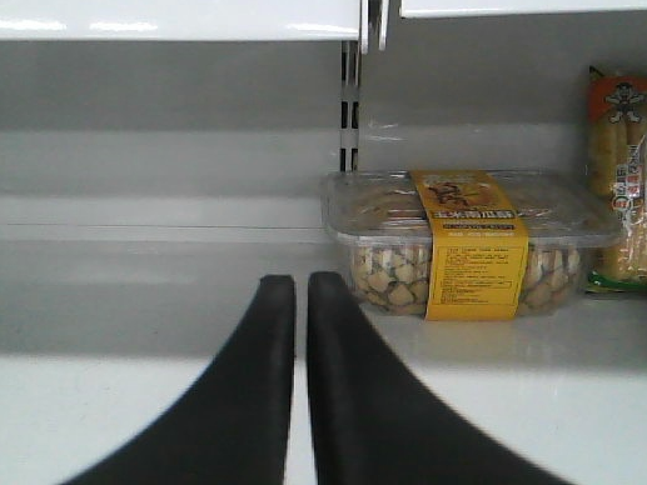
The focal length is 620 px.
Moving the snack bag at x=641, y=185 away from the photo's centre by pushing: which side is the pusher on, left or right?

left

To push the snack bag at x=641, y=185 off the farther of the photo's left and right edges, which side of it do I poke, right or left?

right

